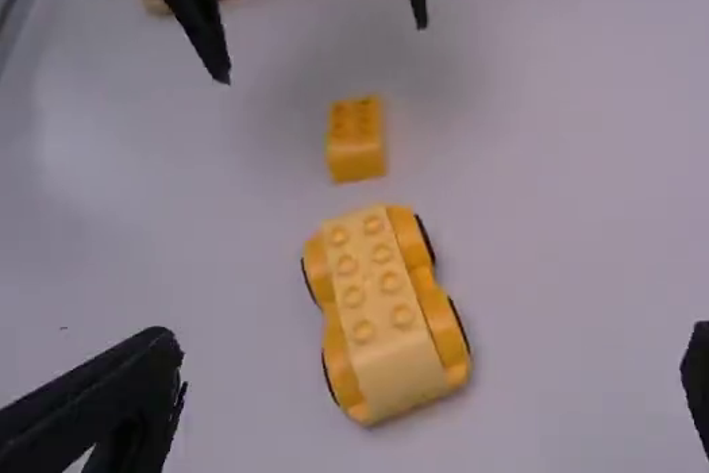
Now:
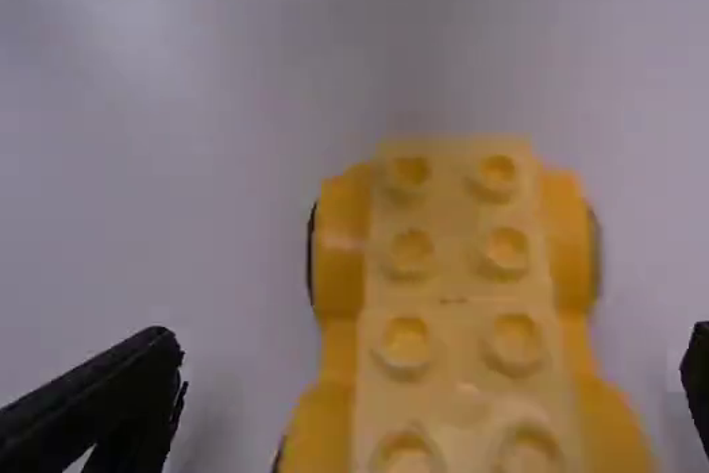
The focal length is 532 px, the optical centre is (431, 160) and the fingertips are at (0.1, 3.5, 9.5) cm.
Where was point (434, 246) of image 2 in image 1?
[354, 259]
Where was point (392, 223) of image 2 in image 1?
[335, 255]
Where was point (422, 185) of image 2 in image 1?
[343, 236]
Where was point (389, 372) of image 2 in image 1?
[350, 306]
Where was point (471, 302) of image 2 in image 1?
[373, 273]
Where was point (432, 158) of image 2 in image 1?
[345, 224]
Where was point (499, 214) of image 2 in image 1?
[376, 237]
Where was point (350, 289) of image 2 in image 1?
[328, 288]
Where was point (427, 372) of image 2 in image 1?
[363, 302]
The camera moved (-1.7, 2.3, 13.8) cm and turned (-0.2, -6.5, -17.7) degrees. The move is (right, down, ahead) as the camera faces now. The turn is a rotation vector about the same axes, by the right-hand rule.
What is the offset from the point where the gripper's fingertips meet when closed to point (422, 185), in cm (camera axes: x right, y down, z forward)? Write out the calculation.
Match in image 1: (343, 236)
Lens distortion: small, but the parallax is too slight for a reliable depth
Depth ~ 10.3 cm
Right of the camera = (x - centre x) * depth / focal length = (422 - 431) * 10.3 / 532 = -0.2 cm
Down from the camera = (y - centre y) * depth / focal length = (185 - 160) * 10.3 / 532 = 0.5 cm
From the fingertips = (right, down, depth) - fingertips = (-0.2, 0.5, 10.3) - (0.1, 3.5, 9.5) = (-0.3, -3.0, 0.8) cm
If I closed now, would that point be between the fingertips? no
